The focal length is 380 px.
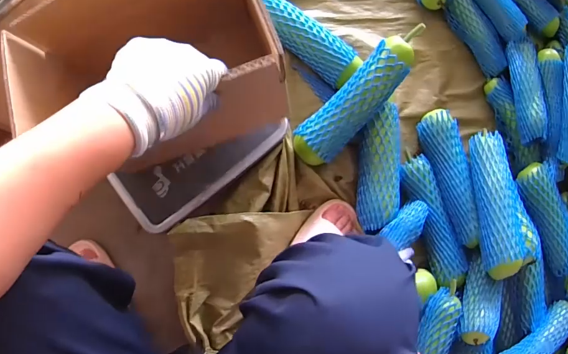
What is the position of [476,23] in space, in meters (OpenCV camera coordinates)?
(0.430, -0.296, 0.692)

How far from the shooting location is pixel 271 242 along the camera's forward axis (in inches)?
24.70

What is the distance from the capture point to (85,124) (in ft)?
0.708

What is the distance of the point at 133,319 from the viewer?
40.3 cm

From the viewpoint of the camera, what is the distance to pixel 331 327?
24.5 centimetres

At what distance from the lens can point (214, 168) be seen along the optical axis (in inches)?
23.69

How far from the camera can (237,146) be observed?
60.7 centimetres

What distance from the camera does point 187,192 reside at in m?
0.592

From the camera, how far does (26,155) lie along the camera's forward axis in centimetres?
19.0

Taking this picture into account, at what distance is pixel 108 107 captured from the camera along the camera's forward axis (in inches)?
8.96

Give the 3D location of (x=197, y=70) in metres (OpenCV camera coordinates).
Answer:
(-0.065, -0.082, 0.280)

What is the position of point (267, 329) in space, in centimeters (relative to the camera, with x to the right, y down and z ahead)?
(-0.7, 12.0, 28.7)
